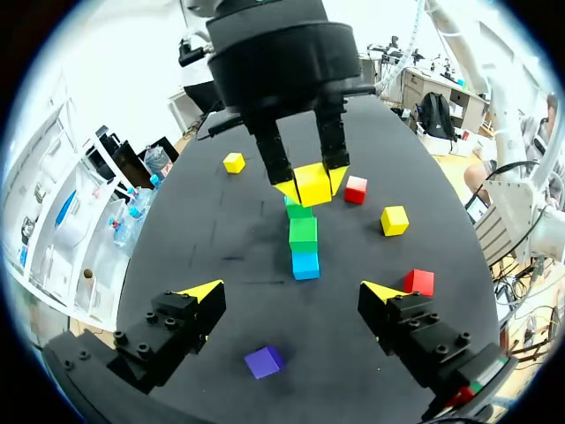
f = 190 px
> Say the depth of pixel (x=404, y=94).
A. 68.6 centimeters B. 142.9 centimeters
B
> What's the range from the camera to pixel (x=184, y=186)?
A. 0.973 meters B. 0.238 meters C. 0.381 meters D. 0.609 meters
C
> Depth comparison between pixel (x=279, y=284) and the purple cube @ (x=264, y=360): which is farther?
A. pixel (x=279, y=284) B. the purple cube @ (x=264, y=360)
A
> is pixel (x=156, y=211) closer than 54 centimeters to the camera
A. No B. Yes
B
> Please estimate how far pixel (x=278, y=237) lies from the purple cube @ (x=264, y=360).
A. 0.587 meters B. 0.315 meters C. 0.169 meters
C
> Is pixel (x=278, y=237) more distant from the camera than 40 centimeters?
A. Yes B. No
B
